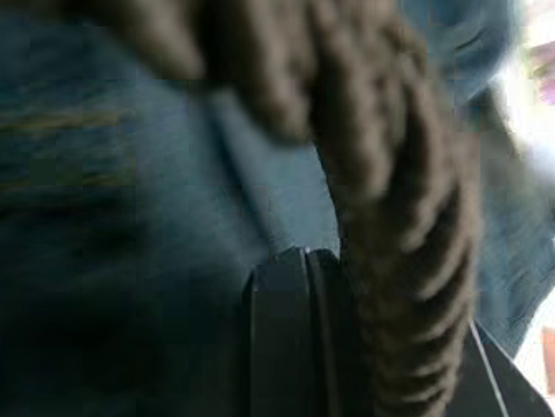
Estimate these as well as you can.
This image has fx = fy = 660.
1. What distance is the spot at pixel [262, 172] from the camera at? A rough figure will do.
12 centimetres
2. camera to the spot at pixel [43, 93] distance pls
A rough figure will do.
8 centimetres
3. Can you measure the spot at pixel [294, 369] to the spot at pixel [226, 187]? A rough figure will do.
5 centimetres
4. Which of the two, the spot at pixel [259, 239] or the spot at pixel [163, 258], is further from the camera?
the spot at pixel [259, 239]
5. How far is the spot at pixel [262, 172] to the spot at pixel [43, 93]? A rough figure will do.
4 centimetres
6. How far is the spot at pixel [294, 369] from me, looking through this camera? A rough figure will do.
6 centimetres
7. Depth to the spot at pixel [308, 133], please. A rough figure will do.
5 centimetres
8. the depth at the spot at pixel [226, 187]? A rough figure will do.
10 centimetres
